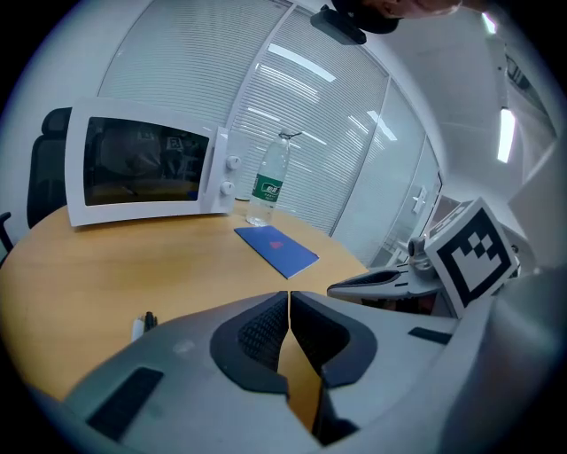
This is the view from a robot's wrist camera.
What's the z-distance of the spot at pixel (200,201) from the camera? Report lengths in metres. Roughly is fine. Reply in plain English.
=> Looking through the camera, the spot at pixel (200,201) is about 0.32 metres away.
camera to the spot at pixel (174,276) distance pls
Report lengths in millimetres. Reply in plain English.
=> The spot at pixel (174,276) has a depth from the camera of 162 millimetres.
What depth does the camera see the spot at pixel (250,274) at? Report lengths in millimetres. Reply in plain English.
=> The camera sees the spot at pixel (250,274) at a depth of 231 millimetres.
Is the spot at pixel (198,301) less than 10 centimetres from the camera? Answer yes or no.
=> No.
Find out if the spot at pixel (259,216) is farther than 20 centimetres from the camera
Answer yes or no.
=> Yes.
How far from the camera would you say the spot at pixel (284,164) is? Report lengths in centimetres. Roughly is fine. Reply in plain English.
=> The depth of the spot at pixel (284,164) is 39 centimetres.
